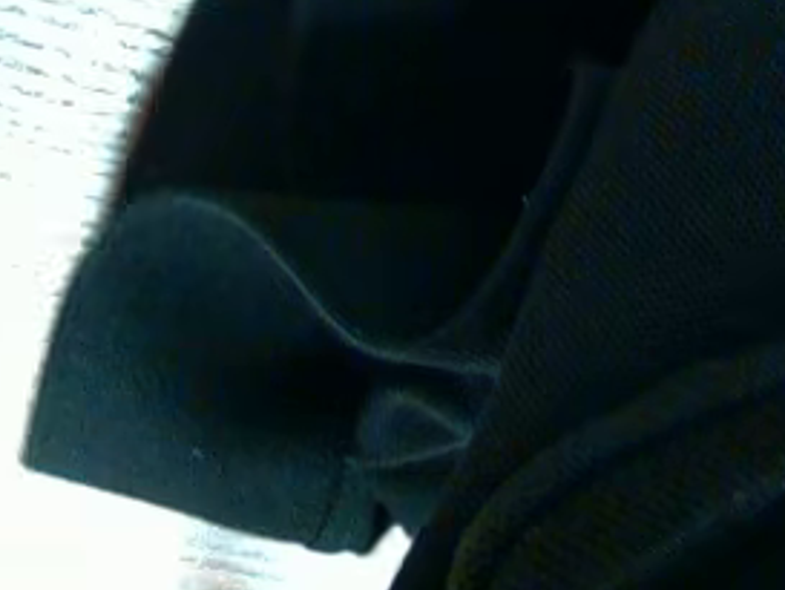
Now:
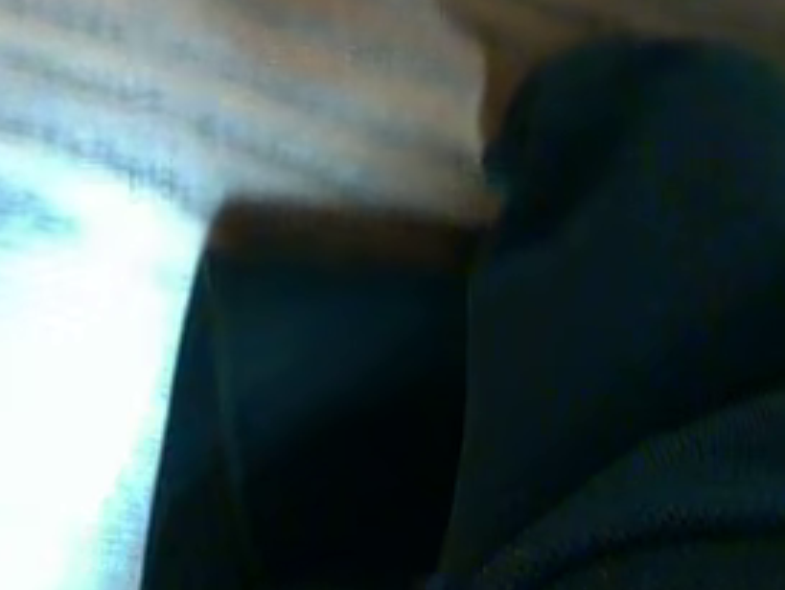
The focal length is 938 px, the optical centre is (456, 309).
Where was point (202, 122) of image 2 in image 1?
out of view
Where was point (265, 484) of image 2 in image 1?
[413, 130]
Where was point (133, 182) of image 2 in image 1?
out of view
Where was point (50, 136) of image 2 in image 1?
out of view
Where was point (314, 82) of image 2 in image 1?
out of view
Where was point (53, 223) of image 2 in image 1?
out of view
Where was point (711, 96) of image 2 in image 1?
out of view
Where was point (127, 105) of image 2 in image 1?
out of view
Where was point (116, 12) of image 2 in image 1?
out of view
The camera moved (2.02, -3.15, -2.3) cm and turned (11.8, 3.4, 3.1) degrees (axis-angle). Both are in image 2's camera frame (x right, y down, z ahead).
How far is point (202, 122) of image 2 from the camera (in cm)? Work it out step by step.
In image 1: out of view, so can't triangulate
Depth by eye ≈ 16.4 cm
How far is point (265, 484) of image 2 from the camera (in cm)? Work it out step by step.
In image 1: (413, 130)
Lens distortion: small
With the camera's turn undone = (413, 130) rotated by (-11.8, -3.4, -3.1) degrees = (354, 329)
Parallax in y = 329 - 484 = -155 px
Pixels from centre = 329 - 309 = 20 px
Depth = (focal length · move down - pixels from centre · move ahead) / parallax = (938 · (-3.15) - 20 · (-2.3)) / (-155) = (-2954.7 - (-46)) / (-155) = -2908.7 / (-155) = 18.8 cm
